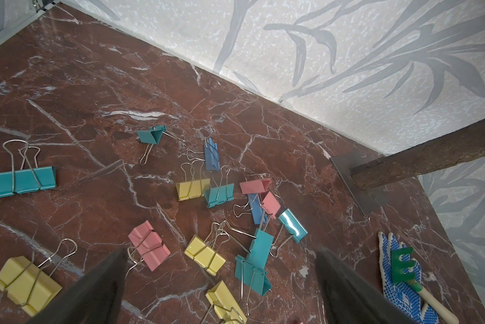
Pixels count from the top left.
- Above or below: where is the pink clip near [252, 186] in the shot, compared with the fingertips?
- The pink clip near [252, 186] appears above the fingertips in the shot.
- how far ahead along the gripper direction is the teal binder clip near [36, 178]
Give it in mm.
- Roughly 122 mm.
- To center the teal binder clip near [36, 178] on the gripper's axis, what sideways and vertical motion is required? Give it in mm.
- Move 210 mm to the left and 39 mm down.
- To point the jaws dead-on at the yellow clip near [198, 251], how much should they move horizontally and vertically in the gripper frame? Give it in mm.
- To center the yellow clip near [198, 251] on the tool axis, the gripper moves 28 mm to the left and 141 mm down.
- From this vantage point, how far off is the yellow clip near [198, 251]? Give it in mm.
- Depth: 258 mm.
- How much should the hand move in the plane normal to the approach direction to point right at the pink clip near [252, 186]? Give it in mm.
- Aligning the claw with the pink clip near [252, 186] in the tool frame takes 55 mm to the right and 110 mm down.
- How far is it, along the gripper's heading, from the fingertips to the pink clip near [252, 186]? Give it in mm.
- It's 202 mm.
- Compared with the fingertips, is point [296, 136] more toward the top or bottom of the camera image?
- Point [296, 136] is nearer the top of the camera image than the fingertips.
